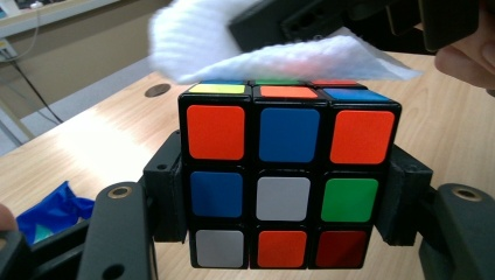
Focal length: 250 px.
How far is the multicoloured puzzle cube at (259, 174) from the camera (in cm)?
7.5
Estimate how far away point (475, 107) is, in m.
0.28
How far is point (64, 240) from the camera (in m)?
0.06
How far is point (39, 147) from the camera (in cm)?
38.4
